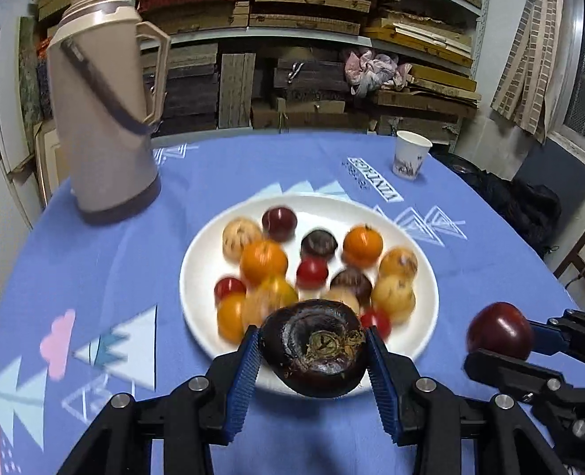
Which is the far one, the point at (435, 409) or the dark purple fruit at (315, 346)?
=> the dark purple fruit at (315, 346)
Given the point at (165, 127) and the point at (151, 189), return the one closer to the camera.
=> The point at (151, 189) is the nearer one.
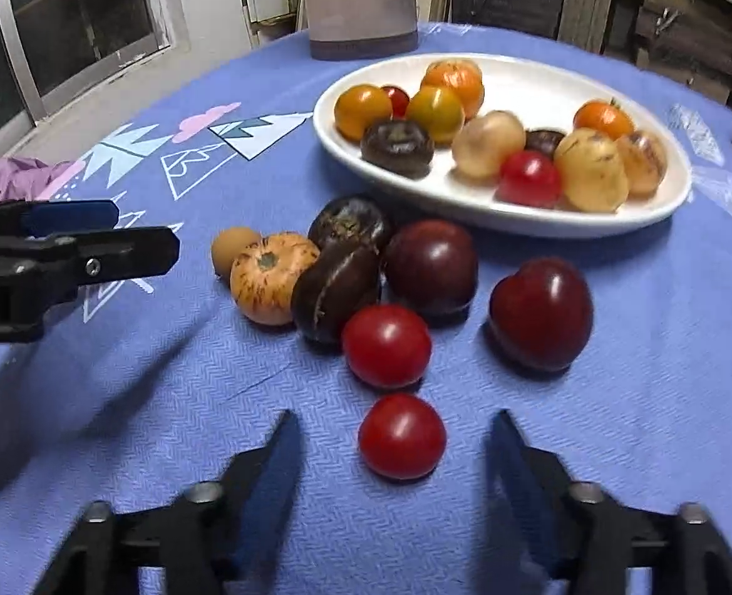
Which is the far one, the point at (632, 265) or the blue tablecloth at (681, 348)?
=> the point at (632, 265)
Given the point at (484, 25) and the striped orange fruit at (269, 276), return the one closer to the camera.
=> The striped orange fruit at (269, 276) is the nearer one.
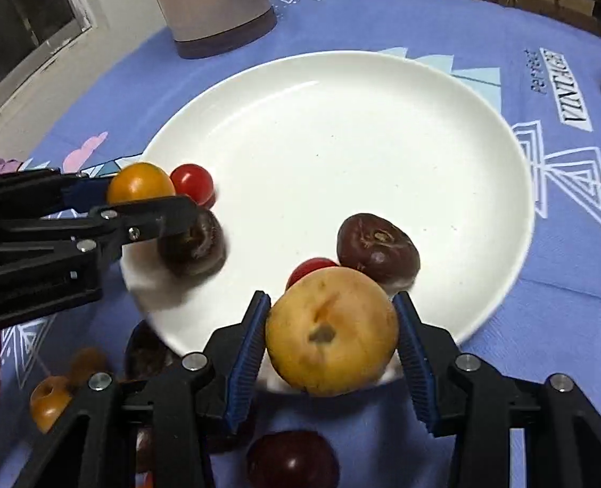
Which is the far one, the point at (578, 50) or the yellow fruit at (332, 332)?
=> the point at (578, 50)
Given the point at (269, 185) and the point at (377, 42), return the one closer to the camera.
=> The point at (269, 185) is the nearer one.
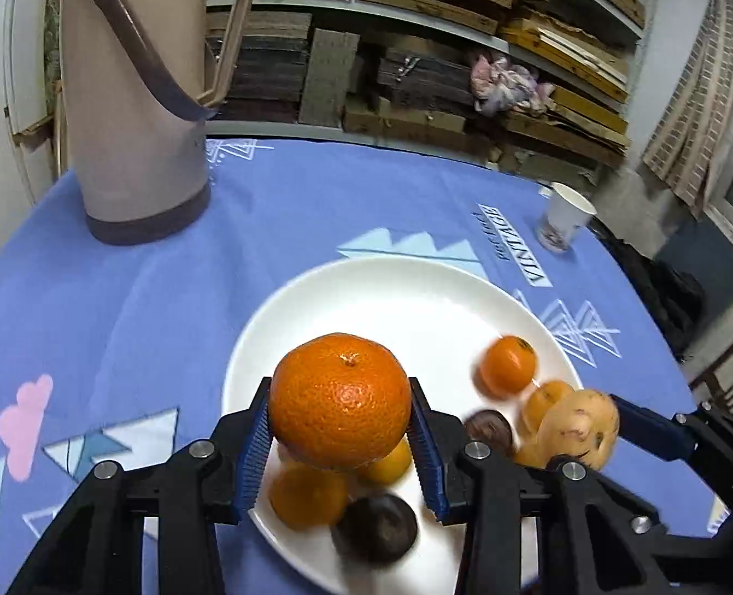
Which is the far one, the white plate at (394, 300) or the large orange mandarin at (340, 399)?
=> the white plate
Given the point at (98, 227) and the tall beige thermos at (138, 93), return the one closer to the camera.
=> The tall beige thermos at (138, 93) is the nearer one.
